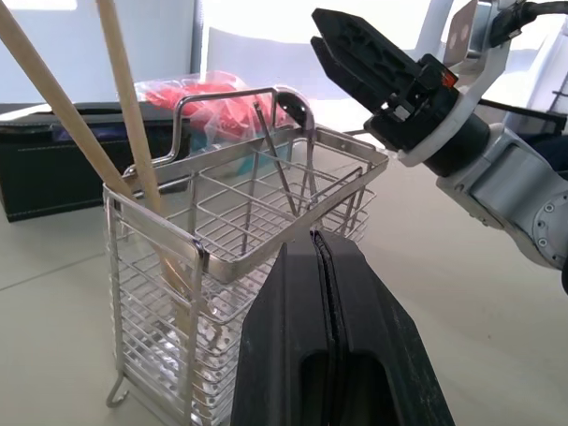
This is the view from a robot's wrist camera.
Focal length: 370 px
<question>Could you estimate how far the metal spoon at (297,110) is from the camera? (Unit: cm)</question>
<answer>The distance between the lens and the metal spoon at (297,110) is 28.3 cm.</answer>
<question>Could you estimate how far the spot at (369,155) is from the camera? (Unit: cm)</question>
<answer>The distance between the lens and the spot at (369,155) is 27.3 cm.</answer>
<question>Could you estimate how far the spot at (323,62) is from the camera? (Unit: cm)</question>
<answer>The distance between the lens and the spot at (323,62) is 24.3 cm.</answer>
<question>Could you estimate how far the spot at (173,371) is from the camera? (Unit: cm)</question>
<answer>The distance between the lens and the spot at (173,371) is 21.4 cm.</answer>
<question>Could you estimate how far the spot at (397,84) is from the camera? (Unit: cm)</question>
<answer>The distance between the lens and the spot at (397,84) is 21.9 cm.</answer>
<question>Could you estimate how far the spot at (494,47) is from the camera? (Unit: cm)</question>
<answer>The distance between the lens and the spot at (494,47) is 21.8 cm.</answer>
